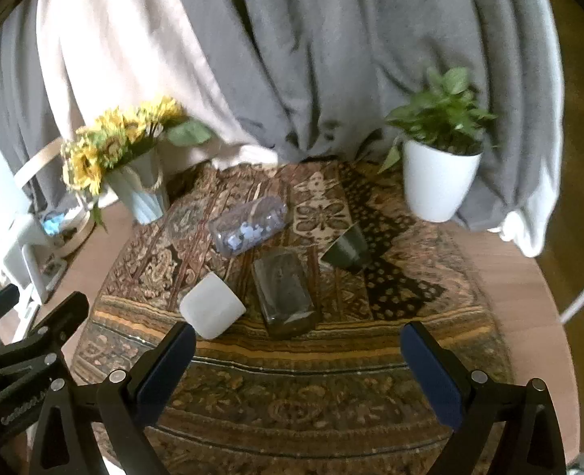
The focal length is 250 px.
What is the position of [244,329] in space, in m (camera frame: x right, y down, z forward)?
(-0.062, 0.118, 0.303)

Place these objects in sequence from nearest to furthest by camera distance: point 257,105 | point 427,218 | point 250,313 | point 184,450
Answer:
point 184,450 → point 250,313 → point 427,218 → point 257,105

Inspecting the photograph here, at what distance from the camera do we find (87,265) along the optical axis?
442 millimetres

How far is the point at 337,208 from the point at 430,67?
1.058ft

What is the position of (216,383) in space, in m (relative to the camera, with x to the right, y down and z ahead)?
(-0.091, 0.173, 0.251)

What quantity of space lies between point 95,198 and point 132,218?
18.7 centimetres

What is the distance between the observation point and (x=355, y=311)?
1.005 ft

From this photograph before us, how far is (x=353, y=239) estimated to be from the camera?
324 mm

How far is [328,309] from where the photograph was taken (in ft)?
1.027

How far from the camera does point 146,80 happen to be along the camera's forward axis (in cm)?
40.5

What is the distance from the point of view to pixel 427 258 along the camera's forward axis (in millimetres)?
353

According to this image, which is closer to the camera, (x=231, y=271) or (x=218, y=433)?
(x=218, y=433)

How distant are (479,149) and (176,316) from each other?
0.536 m

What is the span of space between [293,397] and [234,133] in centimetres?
54.1

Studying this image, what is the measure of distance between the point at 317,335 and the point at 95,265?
511mm

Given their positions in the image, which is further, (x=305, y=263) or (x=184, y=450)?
(x=305, y=263)

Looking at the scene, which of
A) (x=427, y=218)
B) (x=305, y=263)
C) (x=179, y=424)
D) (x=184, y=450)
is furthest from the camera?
(x=427, y=218)

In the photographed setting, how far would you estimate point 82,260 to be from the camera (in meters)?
0.457

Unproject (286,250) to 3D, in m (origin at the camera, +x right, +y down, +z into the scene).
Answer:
(-0.009, 0.021, 0.402)

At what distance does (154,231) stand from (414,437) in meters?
0.580

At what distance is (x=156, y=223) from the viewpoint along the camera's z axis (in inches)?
20.13

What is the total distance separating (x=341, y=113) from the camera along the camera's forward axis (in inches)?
15.73
